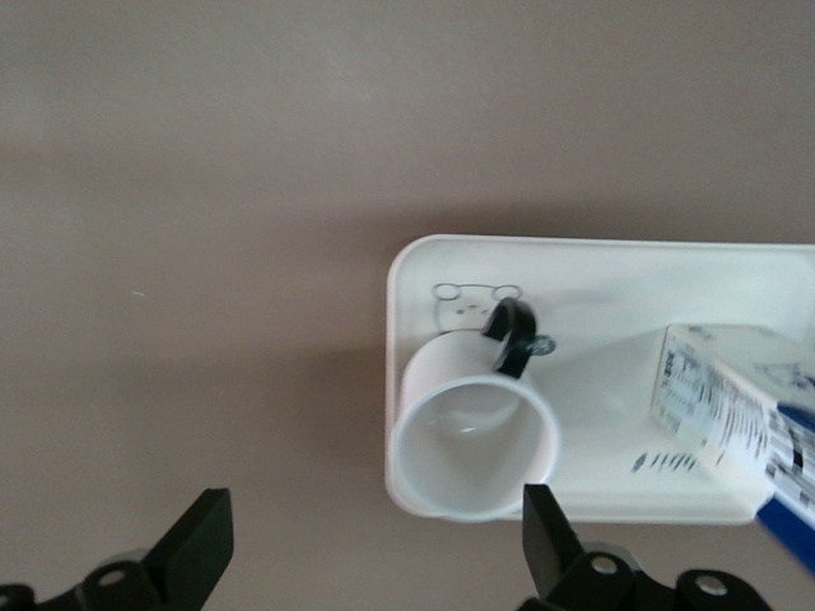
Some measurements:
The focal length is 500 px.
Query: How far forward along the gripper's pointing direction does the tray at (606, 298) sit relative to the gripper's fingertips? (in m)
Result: 0.179 m
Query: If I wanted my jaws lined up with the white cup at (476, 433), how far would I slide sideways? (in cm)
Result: Right: 5.9 cm
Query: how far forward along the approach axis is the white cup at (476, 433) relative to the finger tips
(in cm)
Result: 20.1 cm
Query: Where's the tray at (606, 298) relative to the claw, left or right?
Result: Right
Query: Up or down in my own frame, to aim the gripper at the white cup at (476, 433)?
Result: Down
